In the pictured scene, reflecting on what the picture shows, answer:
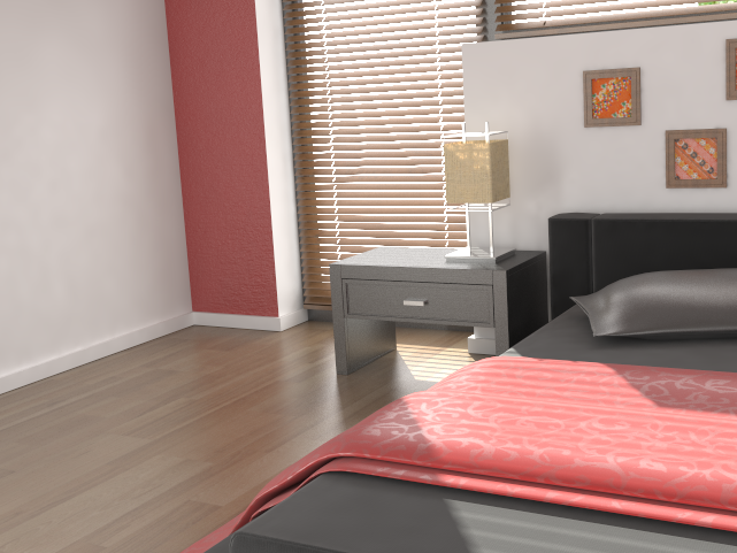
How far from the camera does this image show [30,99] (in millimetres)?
3943

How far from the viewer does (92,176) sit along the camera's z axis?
13.9 feet

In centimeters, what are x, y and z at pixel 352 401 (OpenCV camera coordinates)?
(-6, 43, 351)

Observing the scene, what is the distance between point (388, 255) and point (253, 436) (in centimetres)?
100

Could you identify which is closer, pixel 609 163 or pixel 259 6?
pixel 609 163

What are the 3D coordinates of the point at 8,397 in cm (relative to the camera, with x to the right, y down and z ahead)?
(-135, 45, 381)

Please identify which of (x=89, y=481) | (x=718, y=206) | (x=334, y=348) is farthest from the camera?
(x=334, y=348)

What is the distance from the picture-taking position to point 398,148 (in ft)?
14.3

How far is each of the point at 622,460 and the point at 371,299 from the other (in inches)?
76.3

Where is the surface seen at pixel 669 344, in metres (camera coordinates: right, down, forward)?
(0.83, 0.19, 2.83)

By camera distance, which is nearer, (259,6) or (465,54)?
(465,54)

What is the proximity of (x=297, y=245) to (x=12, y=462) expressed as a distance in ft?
6.35

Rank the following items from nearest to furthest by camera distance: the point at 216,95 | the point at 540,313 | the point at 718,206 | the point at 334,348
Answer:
the point at 718,206, the point at 540,313, the point at 334,348, the point at 216,95

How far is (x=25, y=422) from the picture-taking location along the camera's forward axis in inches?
137

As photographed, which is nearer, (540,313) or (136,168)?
(540,313)

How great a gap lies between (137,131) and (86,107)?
1.05 feet

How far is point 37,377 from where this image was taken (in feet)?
13.1

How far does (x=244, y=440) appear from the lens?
3.17 meters

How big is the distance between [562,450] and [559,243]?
1.76m

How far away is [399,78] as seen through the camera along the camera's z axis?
4.30 meters

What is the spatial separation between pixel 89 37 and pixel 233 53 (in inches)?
24.7

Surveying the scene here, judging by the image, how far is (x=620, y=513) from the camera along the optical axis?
1.73m

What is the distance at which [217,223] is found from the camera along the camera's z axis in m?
4.69
